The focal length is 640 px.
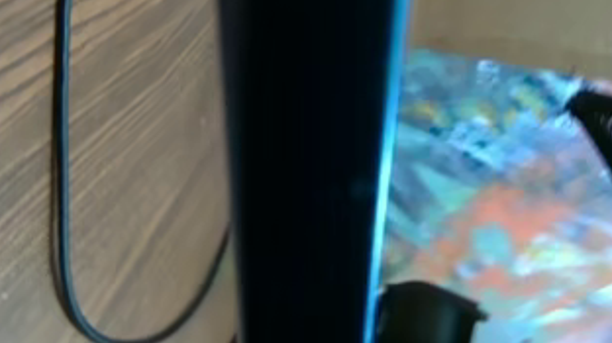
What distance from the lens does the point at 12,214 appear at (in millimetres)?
244

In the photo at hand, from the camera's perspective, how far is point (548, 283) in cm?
123.0

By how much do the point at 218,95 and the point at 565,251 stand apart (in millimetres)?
971

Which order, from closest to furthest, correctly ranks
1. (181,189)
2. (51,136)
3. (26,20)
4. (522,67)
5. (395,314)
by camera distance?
(26,20), (51,136), (181,189), (395,314), (522,67)

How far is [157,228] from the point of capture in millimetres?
351

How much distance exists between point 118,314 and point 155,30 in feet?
0.486

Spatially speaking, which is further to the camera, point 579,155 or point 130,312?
point 579,155

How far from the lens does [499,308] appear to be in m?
1.316

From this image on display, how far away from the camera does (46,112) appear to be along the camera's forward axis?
247 mm

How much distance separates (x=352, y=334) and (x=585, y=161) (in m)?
1.093

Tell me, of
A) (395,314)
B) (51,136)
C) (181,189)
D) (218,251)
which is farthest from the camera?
(395,314)

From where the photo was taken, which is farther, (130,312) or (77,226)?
(130,312)

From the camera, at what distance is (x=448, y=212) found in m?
1.202

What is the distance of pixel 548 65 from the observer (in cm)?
94.1

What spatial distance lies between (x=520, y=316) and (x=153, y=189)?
113.4cm

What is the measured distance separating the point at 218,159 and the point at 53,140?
6.12 inches

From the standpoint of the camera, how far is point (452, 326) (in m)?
0.512

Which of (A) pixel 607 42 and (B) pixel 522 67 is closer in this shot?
(A) pixel 607 42

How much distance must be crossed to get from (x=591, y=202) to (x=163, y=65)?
37.99 inches

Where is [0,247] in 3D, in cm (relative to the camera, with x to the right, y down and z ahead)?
(-11.6, 2.9, 24.3)

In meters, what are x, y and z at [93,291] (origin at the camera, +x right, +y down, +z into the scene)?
(-0.102, 0.057, 0.309)

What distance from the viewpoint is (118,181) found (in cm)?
30.5

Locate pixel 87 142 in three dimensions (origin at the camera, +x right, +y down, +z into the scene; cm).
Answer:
(-9.5, -1.3, 27.5)
